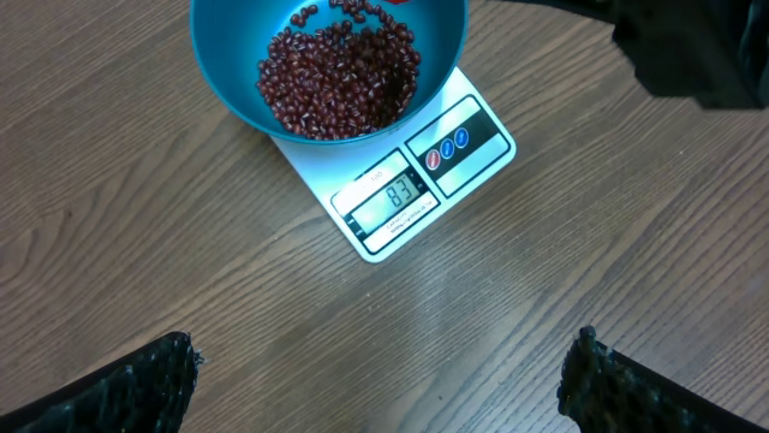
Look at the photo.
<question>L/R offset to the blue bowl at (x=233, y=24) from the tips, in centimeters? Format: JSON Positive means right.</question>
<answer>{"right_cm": -10.5}</answer>
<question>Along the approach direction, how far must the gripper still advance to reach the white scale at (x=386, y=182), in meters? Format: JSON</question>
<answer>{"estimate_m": 0.213}</answer>
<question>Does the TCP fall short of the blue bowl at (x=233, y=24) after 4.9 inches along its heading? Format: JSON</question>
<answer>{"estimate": true}</answer>
